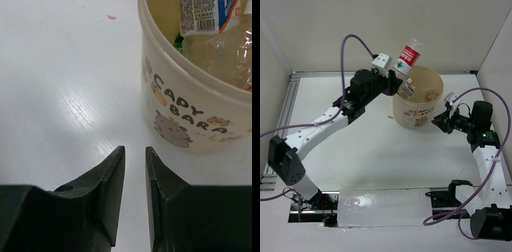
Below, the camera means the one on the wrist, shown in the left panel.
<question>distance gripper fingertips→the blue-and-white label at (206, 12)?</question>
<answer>0.183 m.</answer>
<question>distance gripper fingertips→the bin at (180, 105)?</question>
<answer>0.096 m.</answer>
